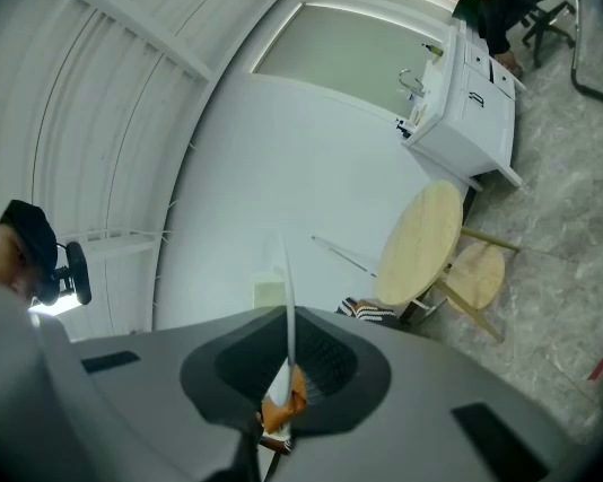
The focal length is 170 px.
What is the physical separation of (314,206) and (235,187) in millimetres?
755

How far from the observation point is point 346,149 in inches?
48.57

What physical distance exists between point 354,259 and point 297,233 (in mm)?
514

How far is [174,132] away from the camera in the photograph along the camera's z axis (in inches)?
50.42

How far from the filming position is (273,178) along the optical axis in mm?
1387

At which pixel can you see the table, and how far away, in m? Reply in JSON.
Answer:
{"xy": [421, 244], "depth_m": 0.586}

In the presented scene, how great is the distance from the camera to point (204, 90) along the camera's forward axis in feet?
3.799

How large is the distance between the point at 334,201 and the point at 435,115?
2.958 feet

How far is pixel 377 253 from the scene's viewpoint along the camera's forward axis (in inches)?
52.42

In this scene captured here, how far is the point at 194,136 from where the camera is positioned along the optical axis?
1462 millimetres

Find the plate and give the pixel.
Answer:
(286, 278)

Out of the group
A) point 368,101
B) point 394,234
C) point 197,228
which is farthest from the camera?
point 197,228

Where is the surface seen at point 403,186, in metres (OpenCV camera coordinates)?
(0.812, -0.415, 1.201)

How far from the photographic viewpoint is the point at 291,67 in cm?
123.3

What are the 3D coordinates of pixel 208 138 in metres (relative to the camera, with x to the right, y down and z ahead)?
(-0.961, -1.045, 1.437)

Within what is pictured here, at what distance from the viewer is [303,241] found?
143.3 cm

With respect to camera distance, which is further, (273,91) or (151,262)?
(151,262)

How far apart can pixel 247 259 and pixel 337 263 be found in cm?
81.2
